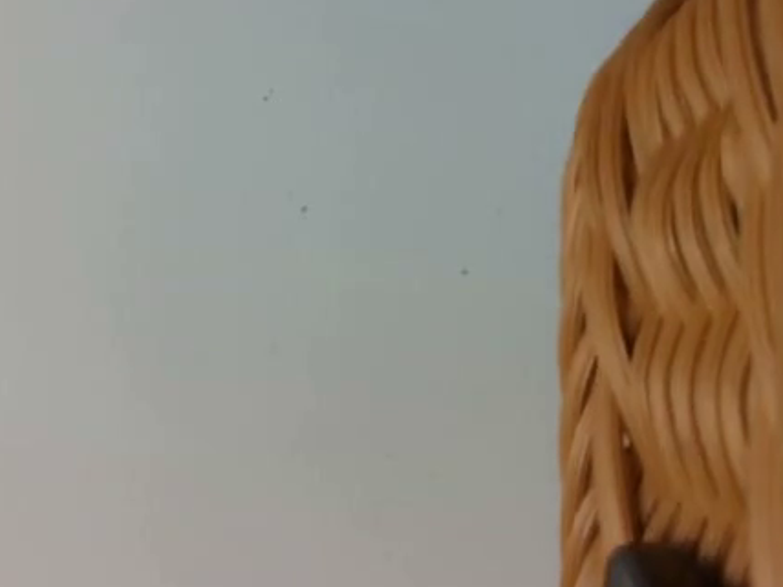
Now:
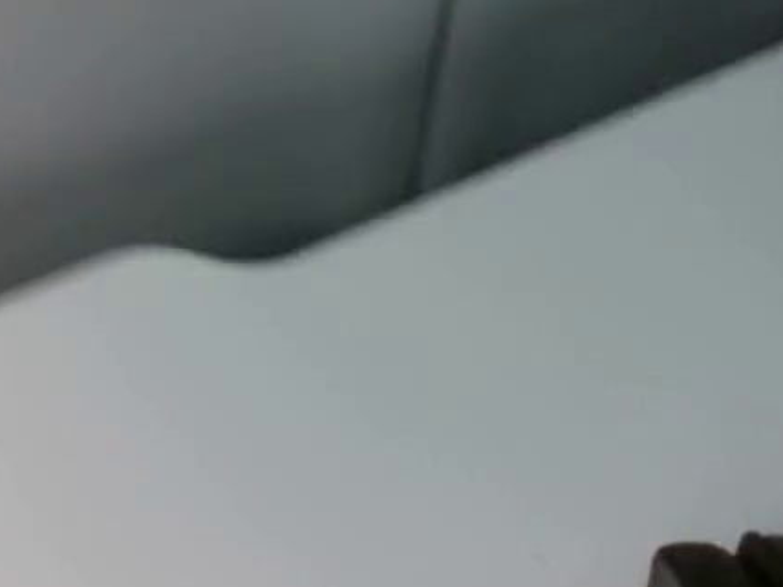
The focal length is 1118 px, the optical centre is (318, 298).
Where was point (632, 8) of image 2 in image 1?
out of view
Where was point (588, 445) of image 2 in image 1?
[372, 145]
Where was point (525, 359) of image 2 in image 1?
[304, 58]
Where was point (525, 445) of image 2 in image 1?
[304, 146]
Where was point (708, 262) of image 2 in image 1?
out of view
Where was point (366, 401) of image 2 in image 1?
[124, 104]
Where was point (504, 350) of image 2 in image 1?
[280, 49]
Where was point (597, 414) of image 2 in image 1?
[382, 113]
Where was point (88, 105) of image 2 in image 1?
out of view
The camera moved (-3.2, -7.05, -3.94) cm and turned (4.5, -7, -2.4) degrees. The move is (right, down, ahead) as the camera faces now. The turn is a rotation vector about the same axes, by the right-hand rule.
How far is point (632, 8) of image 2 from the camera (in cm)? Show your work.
In image 1: out of view, so can't triangulate
Estimated depth: about 52.6 cm
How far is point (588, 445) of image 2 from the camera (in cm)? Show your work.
In image 1: (372, 145)
Lens distortion: small
Without the rotation = (372, 145) rotated by (-4.5, 7, 2.4) degrees = (514, 238)
Shift in y = 238 - 445 = -207 px
Pixels from centre = 238 - 298 = -60 px
Depth = (focal length * move down - pixels from centre * move ahead) / shift = (1118 * (-7.05) - (-60) * (-3.94)) / (-207) = (-7881.9 - 236.4) / (-207) = -8118.3 / (-207) = 39.2 cm
